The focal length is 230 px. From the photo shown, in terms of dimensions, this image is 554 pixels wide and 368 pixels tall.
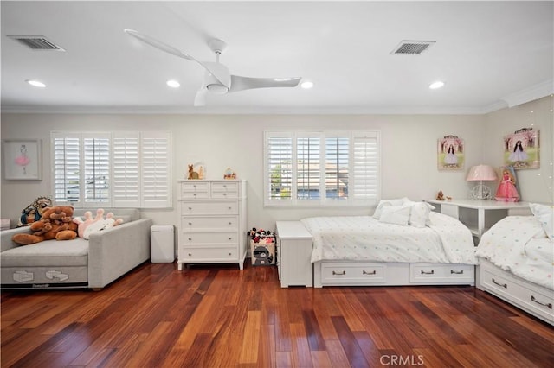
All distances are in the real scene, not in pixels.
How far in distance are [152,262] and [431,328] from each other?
380 cm

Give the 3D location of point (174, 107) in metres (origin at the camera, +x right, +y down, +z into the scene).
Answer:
(-1.73, -1.29, 3.91)

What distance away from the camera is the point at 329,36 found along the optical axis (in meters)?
2.00

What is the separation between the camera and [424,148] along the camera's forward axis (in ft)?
13.3

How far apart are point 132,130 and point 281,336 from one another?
390 centimetres

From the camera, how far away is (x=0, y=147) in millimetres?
3875

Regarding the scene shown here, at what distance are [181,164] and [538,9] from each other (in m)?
4.36

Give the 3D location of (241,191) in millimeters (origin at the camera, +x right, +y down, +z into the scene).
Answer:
(-529, 111, 3510)

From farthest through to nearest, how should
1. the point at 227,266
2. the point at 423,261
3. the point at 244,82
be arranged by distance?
the point at 227,266, the point at 423,261, the point at 244,82

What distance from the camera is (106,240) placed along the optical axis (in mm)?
2820

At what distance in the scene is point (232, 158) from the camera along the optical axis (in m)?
4.02

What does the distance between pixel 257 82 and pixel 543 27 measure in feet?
7.85

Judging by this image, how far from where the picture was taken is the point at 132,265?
3.36 meters

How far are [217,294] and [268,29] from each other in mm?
2745

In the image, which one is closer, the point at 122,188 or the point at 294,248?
the point at 294,248

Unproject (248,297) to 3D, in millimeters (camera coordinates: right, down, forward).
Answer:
(-328, 1286, 2625)

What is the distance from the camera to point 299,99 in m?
3.55

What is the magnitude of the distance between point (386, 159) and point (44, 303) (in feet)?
16.4

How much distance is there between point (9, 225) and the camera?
3.82m

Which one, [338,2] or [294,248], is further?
[294,248]

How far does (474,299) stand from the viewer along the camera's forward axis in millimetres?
2574

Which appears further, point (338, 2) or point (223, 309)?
point (223, 309)

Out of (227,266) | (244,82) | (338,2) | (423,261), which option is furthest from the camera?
(227,266)
